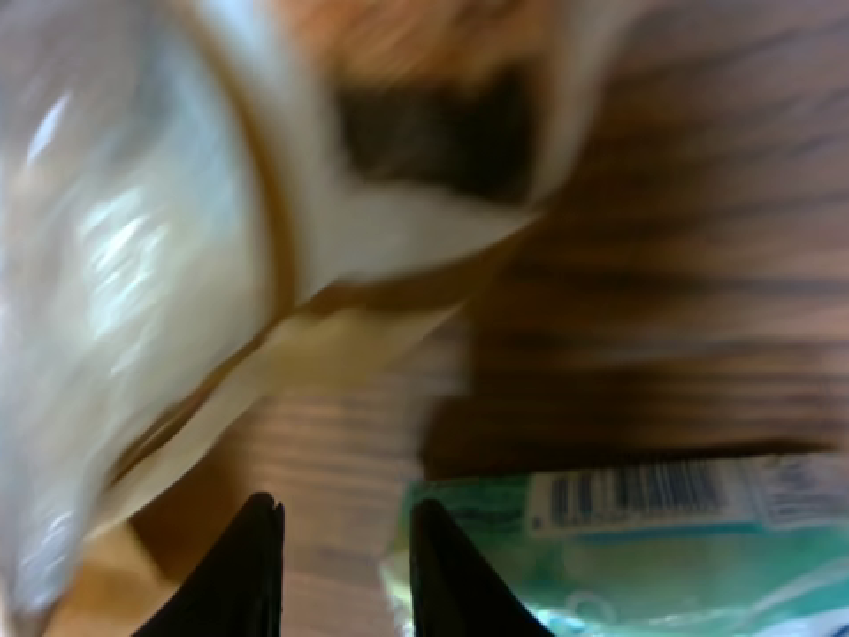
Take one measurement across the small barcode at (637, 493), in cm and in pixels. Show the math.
Real span ≈ 2.8 cm
Edges: (550, 502), (721, 485)
Span in the image = √((721 − 550)² + (502 − 485)²) = 172 px
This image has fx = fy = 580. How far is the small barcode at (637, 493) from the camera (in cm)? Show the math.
Distance = focal length × real span / span in the image = 580 × 2.8 / 172 = 9.4 cm
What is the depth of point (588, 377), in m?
0.105
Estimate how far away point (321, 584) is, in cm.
14.8
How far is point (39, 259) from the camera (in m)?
0.137
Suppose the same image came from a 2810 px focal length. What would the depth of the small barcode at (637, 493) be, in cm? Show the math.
Distance = focal length × real span / span in the image = 2810 × 2.8 / 172 = 45.7 cm
